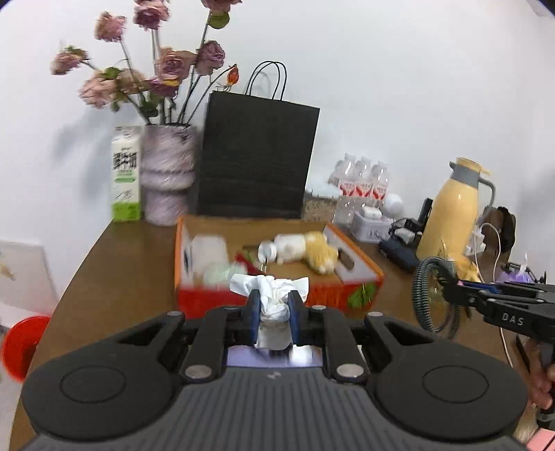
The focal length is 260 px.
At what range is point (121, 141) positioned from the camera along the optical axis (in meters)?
0.489

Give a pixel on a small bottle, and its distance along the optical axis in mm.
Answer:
(272, 250), 502 mm

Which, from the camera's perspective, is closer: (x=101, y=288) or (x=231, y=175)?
(x=101, y=288)

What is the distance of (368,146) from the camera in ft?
2.376

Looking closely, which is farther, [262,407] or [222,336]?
[222,336]

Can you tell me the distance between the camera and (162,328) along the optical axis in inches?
3.19

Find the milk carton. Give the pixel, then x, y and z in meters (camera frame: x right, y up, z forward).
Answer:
[127, 173], at (-0.346, 0.136, 0.523)

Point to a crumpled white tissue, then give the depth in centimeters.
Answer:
[272,295], 14.1 centimeters

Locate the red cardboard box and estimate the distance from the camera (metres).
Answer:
(361,264), 0.460 metres

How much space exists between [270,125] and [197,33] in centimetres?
32.4

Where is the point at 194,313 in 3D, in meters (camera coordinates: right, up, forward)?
(-0.105, -0.105, 0.314)

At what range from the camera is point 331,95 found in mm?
636

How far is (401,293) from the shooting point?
491 mm

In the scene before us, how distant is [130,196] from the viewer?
1.803 ft

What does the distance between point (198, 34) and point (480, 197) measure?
132.7cm

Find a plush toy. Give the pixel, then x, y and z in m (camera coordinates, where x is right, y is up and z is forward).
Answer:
[319, 252], at (0.087, -0.039, 0.503)

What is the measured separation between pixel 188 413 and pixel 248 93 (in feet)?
2.209

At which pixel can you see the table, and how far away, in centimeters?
(114, 278), 37.9 centimeters

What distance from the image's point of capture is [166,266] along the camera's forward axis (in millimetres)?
443

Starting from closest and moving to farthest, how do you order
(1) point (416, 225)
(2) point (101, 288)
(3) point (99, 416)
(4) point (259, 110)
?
(3) point (99, 416) → (2) point (101, 288) → (4) point (259, 110) → (1) point (416, 225)

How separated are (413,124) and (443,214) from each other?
1.128 ft

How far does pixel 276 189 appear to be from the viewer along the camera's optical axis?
0.611m

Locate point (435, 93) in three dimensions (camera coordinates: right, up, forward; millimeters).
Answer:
(559, 486, 682)
